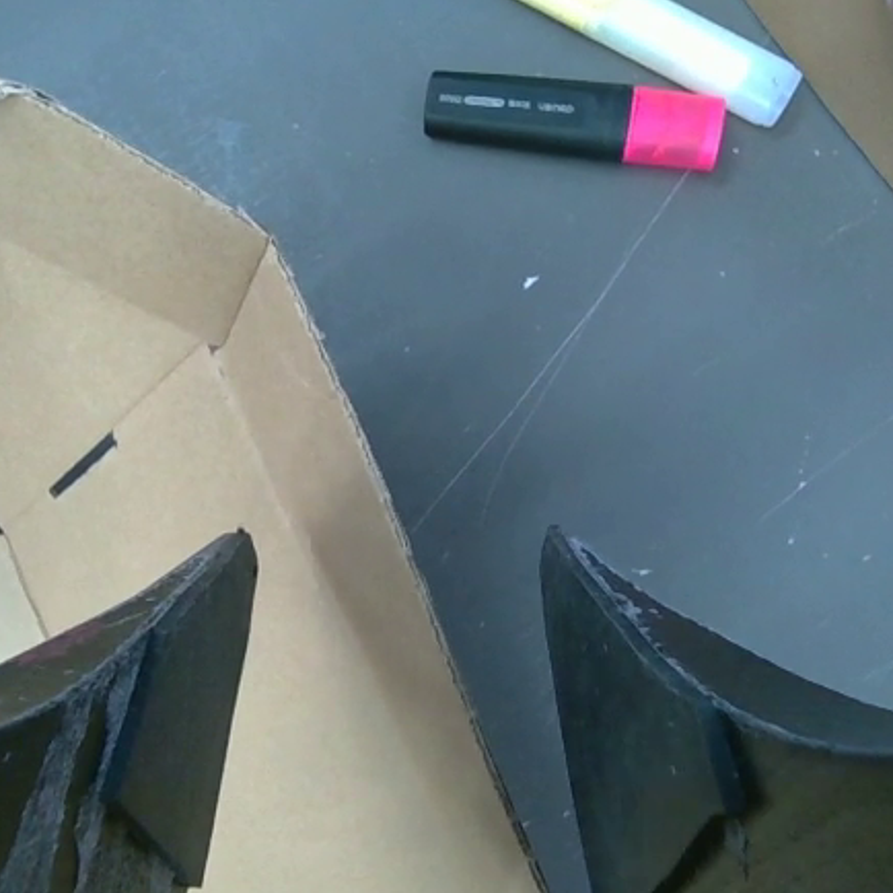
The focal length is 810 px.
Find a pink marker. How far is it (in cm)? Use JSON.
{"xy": [612, 122], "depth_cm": 28.1}
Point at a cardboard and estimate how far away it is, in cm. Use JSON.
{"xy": [81, 348], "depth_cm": 19.5}
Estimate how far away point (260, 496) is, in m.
0.177
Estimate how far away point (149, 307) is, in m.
0.169
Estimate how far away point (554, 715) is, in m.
0.292
